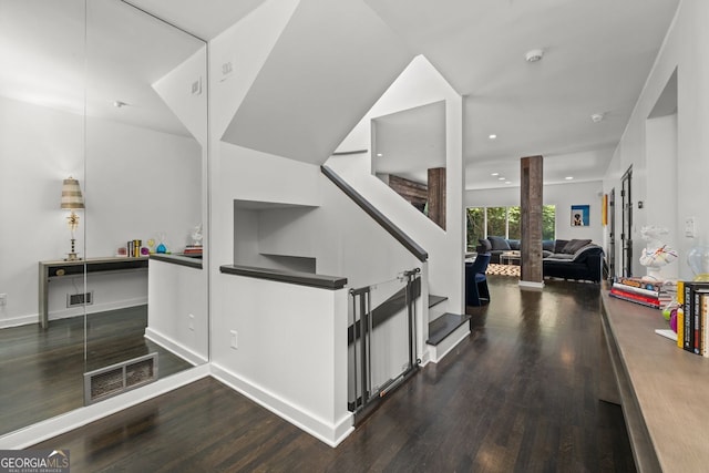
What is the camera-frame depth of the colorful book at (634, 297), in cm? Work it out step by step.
Opposite edges: (610, 290), (659, 304)
Physical span across the line of sight ≈ 30.6 cm
Span in the image = √((659 − 610)² + (304 − 290)²) = 51 px
Focal length ≈ 320 px
Depth = focal length × physical span / span in the image = 320 × 30.6 / 51 = 192.0 cm
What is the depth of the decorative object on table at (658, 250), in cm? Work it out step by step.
Opposite edges: (658, 226), (658, 282)
Physical span across the line of sight ≈ 34.4 cm
Span in the image = 282 − 226 = 56 px
Depth = focal length × physical span / span in the image = 320 × 34.4 / 56 = 196.6 cm
